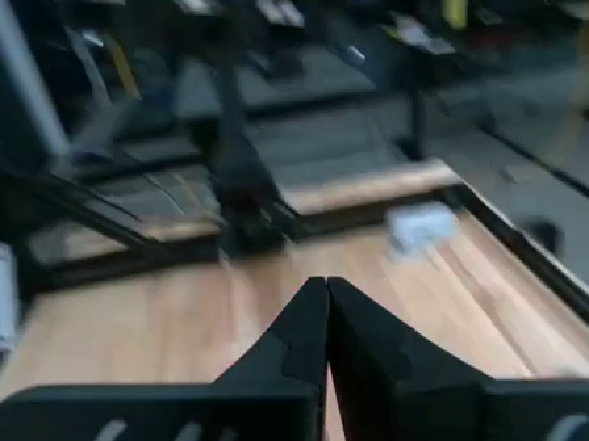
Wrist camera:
(1) Determine whether the surface at (518, 76) is located at a distance greater than 1.9 m from the camera.
Solution: yes
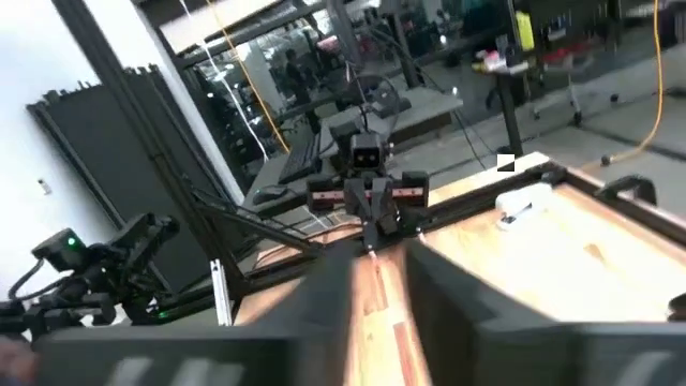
(2) Determine whether the surface at (152, 17) is located at a distance greater than 1.6 m from the camera.
Solution: yes
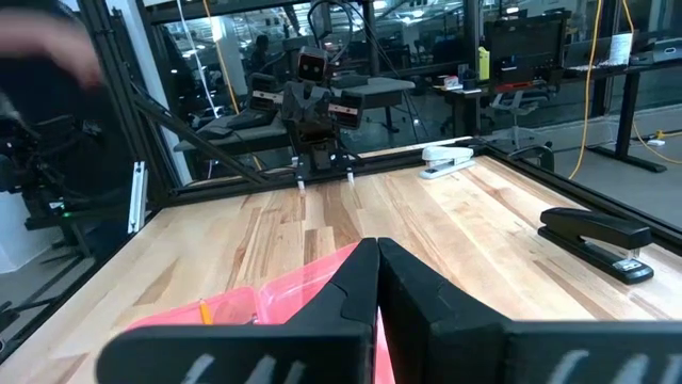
(3) Determine whether the surface at (456, 367) is located at a distance greater than 0.07 m from the camera.
Solution: no
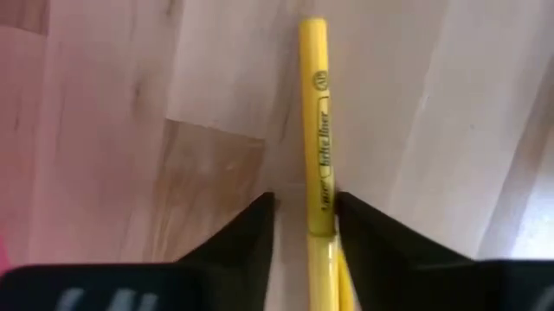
(4) Determine whether the surface at (142, 163) is located at a distance greater than 0.2 m from the camera.
Solution: no
